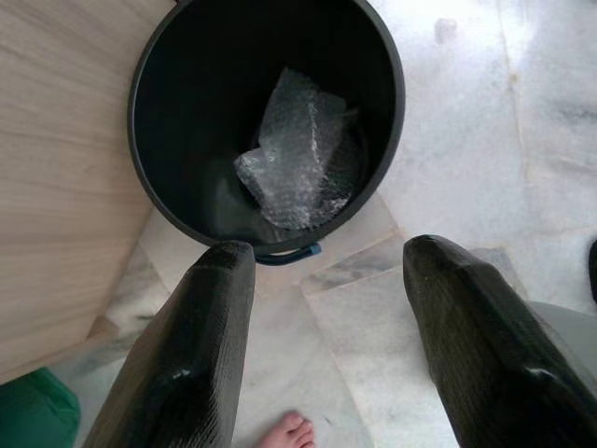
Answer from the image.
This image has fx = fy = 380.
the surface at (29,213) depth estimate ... 390 millimeters.
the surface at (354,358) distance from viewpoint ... 638 millimeters.
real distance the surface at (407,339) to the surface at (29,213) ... 546 millimeters.
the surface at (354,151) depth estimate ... 549 millimeters.
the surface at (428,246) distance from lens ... 90 millimeters.
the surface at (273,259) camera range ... 443 millimeters.
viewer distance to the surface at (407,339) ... 616 millimeters.
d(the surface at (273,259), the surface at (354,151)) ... 212 millimeters.
